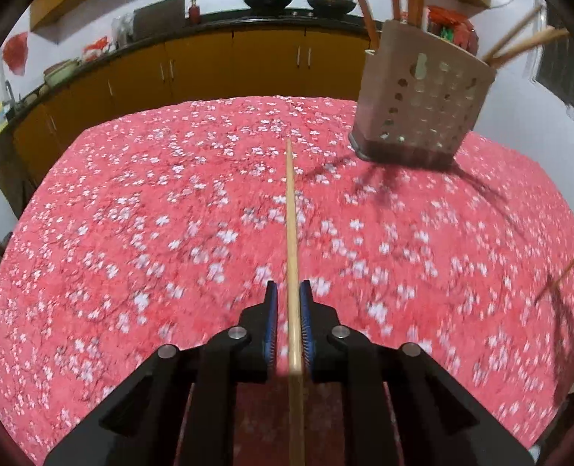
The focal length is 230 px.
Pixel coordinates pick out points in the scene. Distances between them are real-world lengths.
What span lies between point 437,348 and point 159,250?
19.4 centimetres

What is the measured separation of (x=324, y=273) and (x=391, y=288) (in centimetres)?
4.6

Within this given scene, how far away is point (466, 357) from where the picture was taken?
101mm

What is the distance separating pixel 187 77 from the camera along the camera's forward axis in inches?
38.21

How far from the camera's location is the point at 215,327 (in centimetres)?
11.5

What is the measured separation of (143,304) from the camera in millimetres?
118

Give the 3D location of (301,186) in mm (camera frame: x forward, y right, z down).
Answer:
(185, 12, -38)

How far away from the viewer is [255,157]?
20.7 centimetres

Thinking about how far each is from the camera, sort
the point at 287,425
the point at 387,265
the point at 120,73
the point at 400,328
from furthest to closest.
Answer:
1. the point at 120,73
2. the point at 387,265
3. the point at 400,328
4. the point at 287,425

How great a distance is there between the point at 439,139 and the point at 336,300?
0.202 m

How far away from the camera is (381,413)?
0.040m

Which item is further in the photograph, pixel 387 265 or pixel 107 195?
pixel 107 195

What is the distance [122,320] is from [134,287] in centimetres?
2.4

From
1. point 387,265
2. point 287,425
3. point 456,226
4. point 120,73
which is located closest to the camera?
point 287,425

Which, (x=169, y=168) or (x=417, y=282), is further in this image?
(x=169, y=168)

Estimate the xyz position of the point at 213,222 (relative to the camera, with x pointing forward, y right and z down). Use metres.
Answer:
(0.158, -0.052, -0.007)

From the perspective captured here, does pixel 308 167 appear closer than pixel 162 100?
Yes

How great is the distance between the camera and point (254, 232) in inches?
6.12

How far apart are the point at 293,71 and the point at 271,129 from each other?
1.119m

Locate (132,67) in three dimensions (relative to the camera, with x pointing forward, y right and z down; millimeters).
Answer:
(811, -877, -930)

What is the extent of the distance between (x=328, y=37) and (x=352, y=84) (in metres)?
0.340

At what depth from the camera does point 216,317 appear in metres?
0.119

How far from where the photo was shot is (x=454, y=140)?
19.0cm
